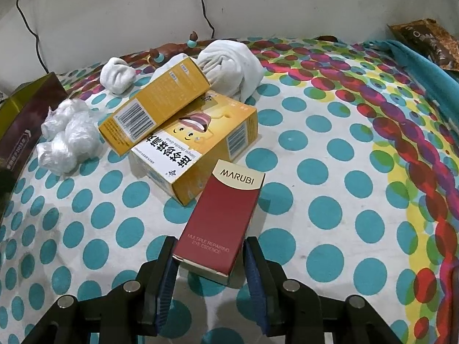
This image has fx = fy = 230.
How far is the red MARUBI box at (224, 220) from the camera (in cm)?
11.5
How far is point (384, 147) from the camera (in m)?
0.153
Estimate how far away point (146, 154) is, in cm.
14.9
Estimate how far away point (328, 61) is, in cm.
23.7
